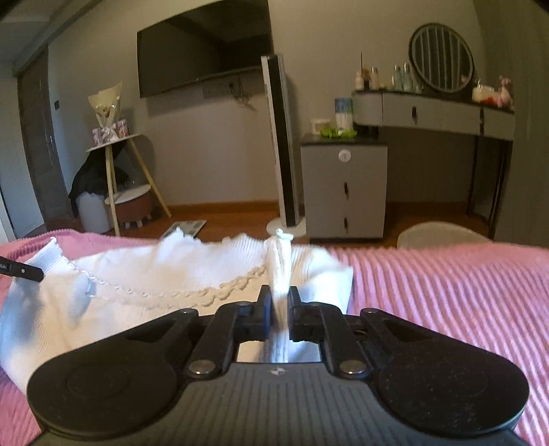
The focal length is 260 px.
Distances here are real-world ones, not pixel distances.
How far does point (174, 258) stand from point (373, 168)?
100.3cm

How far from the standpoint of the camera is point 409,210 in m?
1.526

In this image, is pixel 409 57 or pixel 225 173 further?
pixel 225 173

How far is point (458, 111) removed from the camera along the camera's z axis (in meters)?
0.876

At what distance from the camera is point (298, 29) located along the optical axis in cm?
113.5

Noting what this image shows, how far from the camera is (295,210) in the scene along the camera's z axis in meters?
1.469

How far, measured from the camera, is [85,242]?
450mm

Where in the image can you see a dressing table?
[432, 113]

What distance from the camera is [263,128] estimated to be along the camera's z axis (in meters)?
1.557

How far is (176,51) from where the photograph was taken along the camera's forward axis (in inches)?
49.94

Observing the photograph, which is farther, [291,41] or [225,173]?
[225,173]

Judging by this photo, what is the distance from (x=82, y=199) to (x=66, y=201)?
77.4 cm

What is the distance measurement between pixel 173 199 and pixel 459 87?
2.170 metres

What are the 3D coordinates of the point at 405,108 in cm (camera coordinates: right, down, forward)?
(56.7, -55.4, 93.8)

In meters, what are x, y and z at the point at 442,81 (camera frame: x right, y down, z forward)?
(0.957, -0.886, 1.065)

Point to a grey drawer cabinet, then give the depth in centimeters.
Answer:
(345, 188), 116.4 centimeters

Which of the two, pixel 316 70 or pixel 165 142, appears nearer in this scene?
pixel 316 70

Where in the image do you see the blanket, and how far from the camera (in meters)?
(446,291), 0.231 meters

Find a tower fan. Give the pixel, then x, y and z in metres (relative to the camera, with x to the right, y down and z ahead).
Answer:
(283, 154), at (0.031, -0.421, 1.320)

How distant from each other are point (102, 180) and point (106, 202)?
0.183 metres

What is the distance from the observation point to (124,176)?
1741 mm
